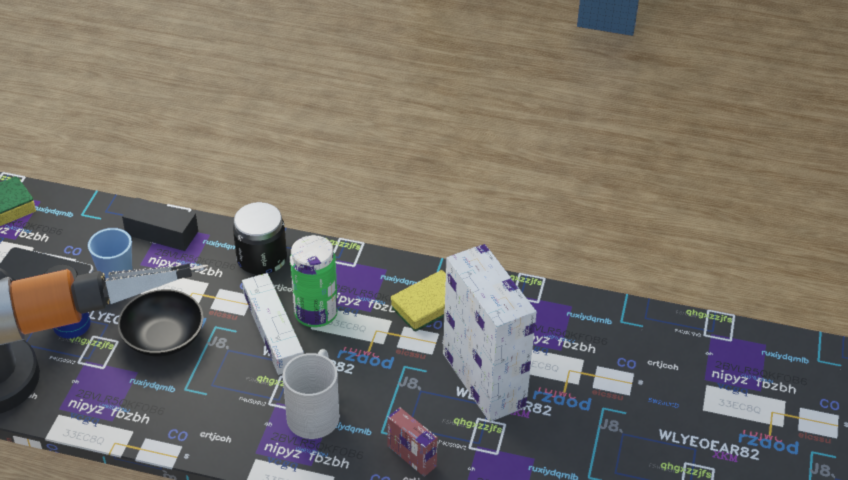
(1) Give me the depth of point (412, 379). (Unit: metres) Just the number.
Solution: 2.16
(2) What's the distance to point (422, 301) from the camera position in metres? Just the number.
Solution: 2.24
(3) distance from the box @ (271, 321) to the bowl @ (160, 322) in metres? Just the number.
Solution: 0.19
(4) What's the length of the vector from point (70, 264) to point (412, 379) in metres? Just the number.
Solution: 0.62
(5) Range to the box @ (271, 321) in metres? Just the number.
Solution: 2.19
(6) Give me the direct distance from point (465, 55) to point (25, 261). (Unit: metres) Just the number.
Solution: 1.95
